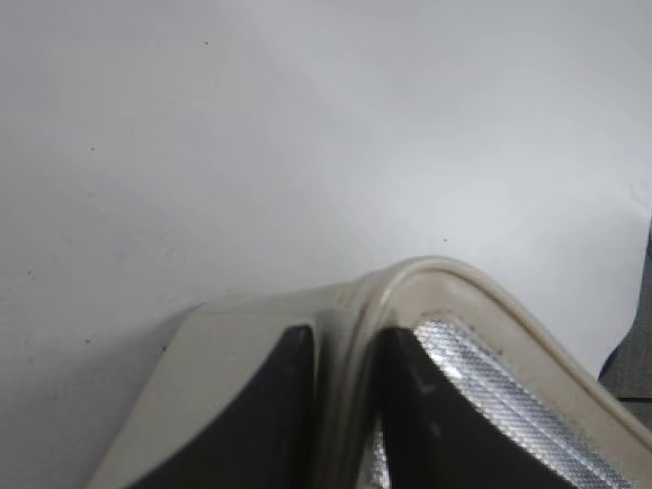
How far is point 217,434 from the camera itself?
0.261 feet

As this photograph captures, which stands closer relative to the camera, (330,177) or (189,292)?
(189,292)

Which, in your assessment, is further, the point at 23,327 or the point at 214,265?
the point at 214,265

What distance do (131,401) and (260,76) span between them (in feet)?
0.53

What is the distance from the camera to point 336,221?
0.28 metres

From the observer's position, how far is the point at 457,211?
1.040ft

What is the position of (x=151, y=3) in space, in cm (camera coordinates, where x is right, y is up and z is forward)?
(-8.1, 11.2, 25.6)

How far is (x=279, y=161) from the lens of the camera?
27.3cm

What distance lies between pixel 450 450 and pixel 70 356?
19.0 centimetres

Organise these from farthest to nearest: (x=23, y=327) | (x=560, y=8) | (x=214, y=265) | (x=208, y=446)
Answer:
1. (x=560, y=8)
2. (x=214, y=265)
3. (x=23, y=327)
4. (x=208, y=446)

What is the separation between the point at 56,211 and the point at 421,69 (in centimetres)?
20.9

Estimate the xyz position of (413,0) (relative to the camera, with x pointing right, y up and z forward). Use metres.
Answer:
(0.052, 0.145, 0.324)

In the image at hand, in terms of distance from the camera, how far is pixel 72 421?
0.728ft

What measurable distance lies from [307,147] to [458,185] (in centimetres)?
9.6

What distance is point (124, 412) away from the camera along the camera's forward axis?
230 mm

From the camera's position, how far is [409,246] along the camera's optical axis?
0.30 metres

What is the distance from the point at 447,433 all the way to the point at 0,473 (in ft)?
0.65

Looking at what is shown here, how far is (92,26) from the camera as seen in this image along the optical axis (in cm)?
24.3

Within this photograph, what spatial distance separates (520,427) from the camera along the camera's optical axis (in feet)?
0.59

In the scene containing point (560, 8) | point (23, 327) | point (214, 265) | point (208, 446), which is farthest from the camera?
point (560, 8)

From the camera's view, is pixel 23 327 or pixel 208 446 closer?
pixel 208 446

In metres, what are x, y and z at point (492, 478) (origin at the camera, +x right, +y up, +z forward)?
(0.020, -0.028, 0.068)

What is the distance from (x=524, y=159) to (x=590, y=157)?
61 millimetres
